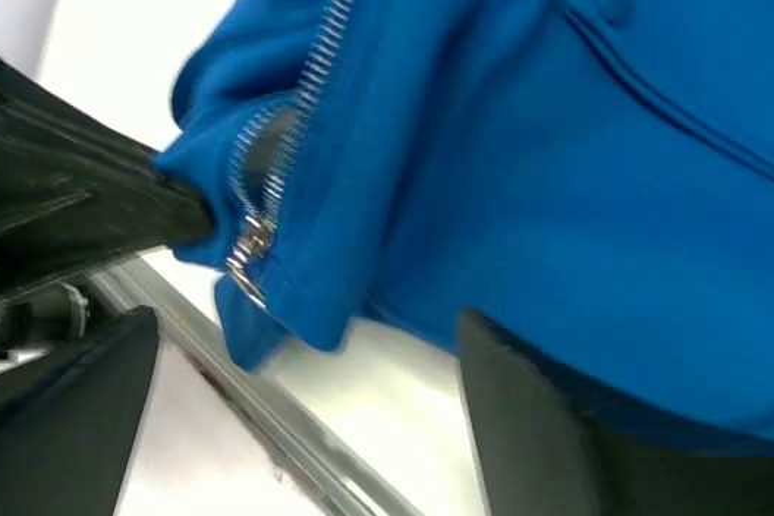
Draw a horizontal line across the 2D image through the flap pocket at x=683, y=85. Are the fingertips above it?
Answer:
No.
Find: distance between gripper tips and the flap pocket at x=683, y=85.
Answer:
About 14.5 cm straight-line.
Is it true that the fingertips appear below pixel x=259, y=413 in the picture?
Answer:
No.
